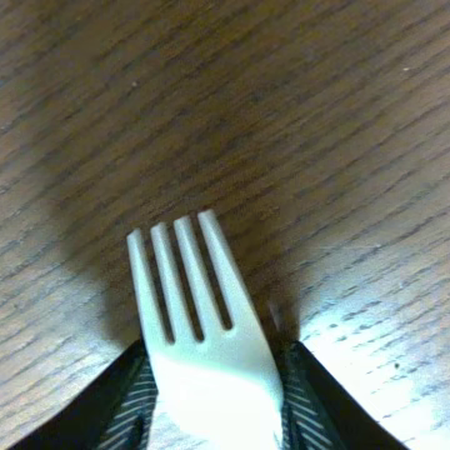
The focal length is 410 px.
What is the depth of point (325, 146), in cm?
7.8
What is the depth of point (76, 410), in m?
0.066
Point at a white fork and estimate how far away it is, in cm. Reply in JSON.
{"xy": [215, 374], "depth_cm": 8.7}
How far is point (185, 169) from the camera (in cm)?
8.0
